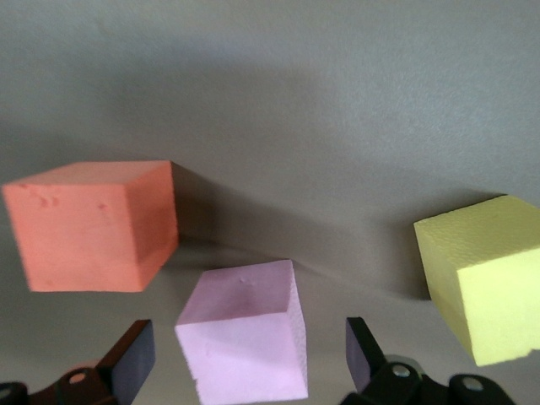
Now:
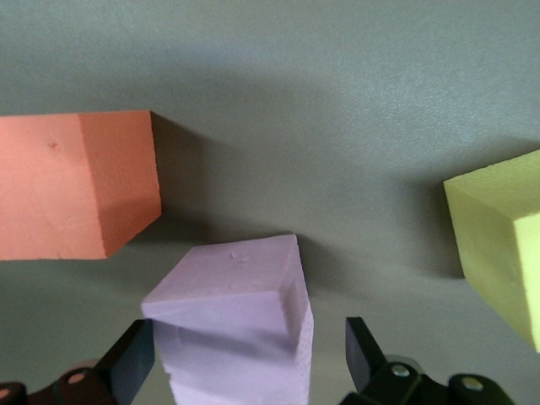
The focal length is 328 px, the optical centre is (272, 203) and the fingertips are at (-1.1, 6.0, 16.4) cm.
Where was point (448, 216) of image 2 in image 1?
[417, 250]
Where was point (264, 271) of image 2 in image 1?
[272, 295]
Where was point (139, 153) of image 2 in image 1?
[163, 198]
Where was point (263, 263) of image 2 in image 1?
[270, 288]
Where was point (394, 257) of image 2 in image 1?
[373, 282]
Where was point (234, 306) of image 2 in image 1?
[251, 325]
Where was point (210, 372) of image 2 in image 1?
[230, 377]
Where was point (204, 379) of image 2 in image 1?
[225, 382]
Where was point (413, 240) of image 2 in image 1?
[388, 268]
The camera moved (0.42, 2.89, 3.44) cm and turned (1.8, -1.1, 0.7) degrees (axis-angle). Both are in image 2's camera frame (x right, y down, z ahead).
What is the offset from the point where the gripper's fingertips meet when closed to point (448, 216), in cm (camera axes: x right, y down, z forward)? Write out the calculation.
Same point in image 1: (417, 250)
Lens distortion: small
Corrected for the turn = (417, 250) rotated by (-1.8, 1.1, -0.7) degrees = (426, 259)
Parallax in y = 259 − 216 = 43 px
Pixels from centre = 259 − 203 = 56 px
Depth = (focal length × move down − pixels from centre × move ahead) / parallax = (328 × 2.89 − 56 × 3.44) / 43 = (947.92 − 192.64) / 43 = 755.28 / 43 = 17.6 cm
Right of the camera ≈ 9.6 cm
Down from the camera ≈ 0.7 cm
From the fingertips = (right, down, depth) − fingertips = (9.6, 0.7, 17.6) − (-1.1, 6.0, 16.4) = (10.7, -5.3, 1.2) cm
If I closed now, would that point be between the fingertips? no
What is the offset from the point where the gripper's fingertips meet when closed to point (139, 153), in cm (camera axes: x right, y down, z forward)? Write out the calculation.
Same point in image 1: (163, 198)
Lens distortion: small
Corrected for the turn = (163, 198) rotated by (-1.8, 1.1, -0.7) degrees = (170, 210)
Parallax in y = 210 − 153 = 57 px
Pixels from centre = 210 − 203 = 7 px
Depth = (focal length × move down − pixels from centre × move ahead) / parallax = (328 × 2.89 − 7 × 3.44) / 57 = (947.92 − 24.08) / 57 = 923.84 / 57 = 16.2 cm
Right of the camera = (x − centre x) × depth / focal length = (139 − 272) × 16.2 / 328 = -6.6 cm
Down from the camera = (y − centre y) × depth / focal length = (153 − 203) × 16.2 / 328 = -2.5 cm
From the fingertips = (right, down, depth) − fingertips = (-6.6, -2.5, 16.2) − (-1.1, 6.0, 16.4) = (-5.5, -8.5, -0.2) cm
If I closed now, would that point be between the fingertips? no
